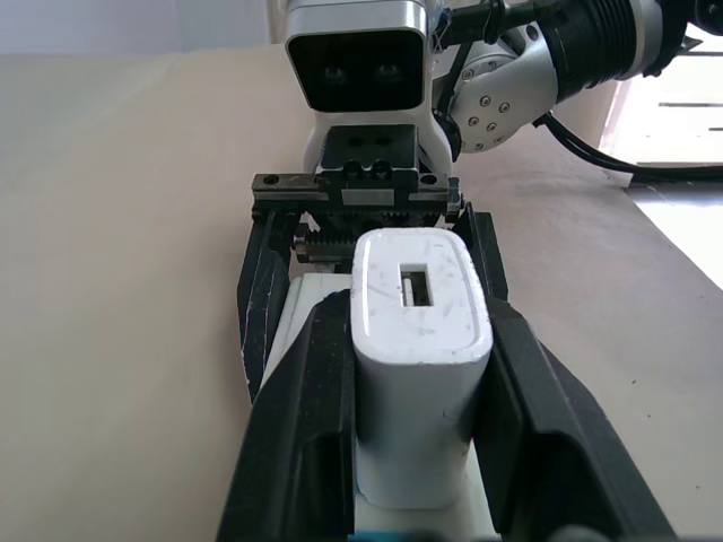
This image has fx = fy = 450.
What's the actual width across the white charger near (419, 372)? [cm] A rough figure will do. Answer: About 2 cm
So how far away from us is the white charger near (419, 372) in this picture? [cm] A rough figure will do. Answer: About 7 cm
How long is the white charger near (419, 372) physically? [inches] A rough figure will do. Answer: About 2 in
